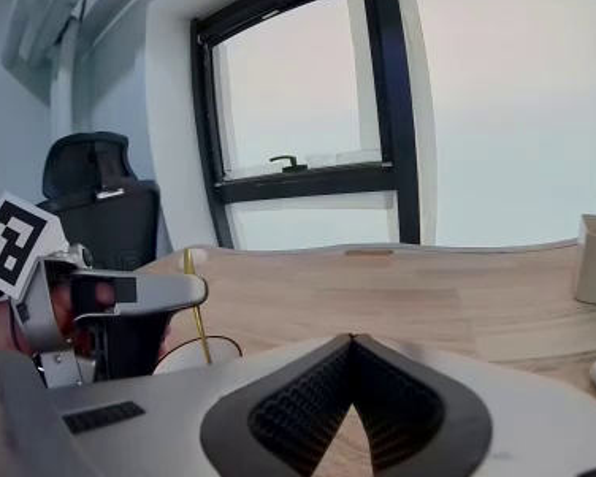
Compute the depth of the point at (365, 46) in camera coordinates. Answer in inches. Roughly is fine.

27

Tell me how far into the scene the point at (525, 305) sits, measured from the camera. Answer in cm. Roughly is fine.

24

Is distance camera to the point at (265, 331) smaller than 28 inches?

yep

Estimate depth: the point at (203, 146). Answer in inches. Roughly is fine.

41

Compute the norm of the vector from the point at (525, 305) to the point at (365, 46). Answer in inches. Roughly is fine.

36

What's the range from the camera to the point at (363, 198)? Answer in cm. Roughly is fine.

87

